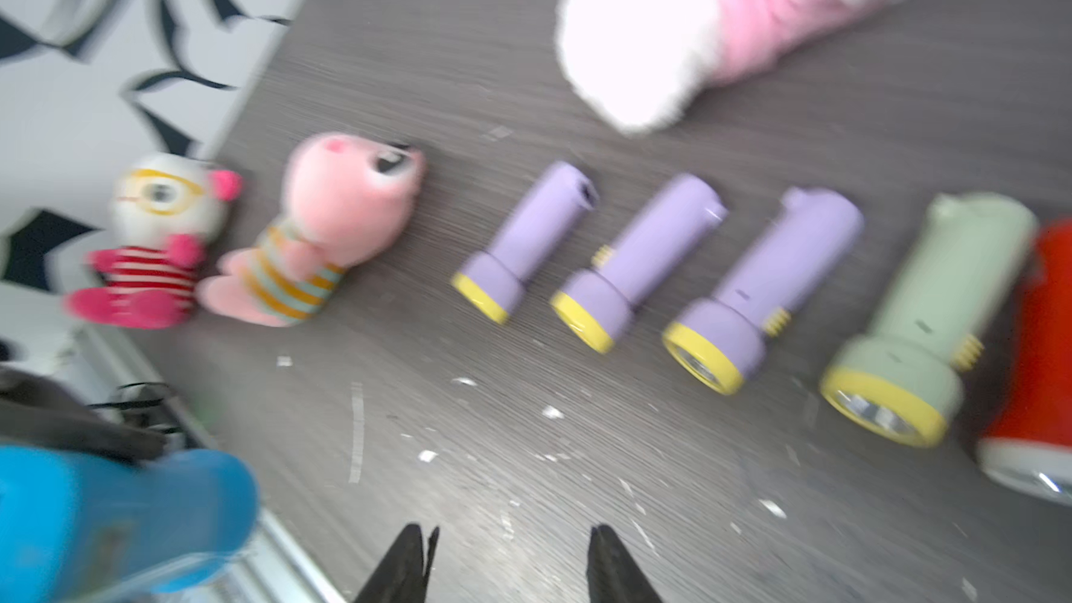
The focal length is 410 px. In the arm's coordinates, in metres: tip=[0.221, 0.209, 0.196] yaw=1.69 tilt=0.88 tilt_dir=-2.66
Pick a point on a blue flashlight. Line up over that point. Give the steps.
Blue flashlight: pixel (82, 530)
Spot straight below the gripper: (632, 496)
Offset right in the image ≈ -0.076 m
Offset up in the image ≈ 0.003 m
Image right, in the arm's axes = (cos(yaw), sin(yaw)) = (cos(1.69), sin(1.69)) = (-0.119, 0.993)
Image up, in the arm's axes = (-sin(yaw), cos(yaw)) = (-0.993, -0.119)
Move = offset right · image right + offset up · image up = -0.076 · (-0.119, 0.993) + 0.003 · (-0.993, -0.119) = (0.006, -0.076) m
Goal = tip + move = (0.221, 0.209) + (0.006, -0.076) = (0.227, 0.133) m
Length of the move = √(0.006² + (-0.076)²) = 0.076 m
Lined up already (within 0.02 m)? 0.076 ≥ 0.02, so no
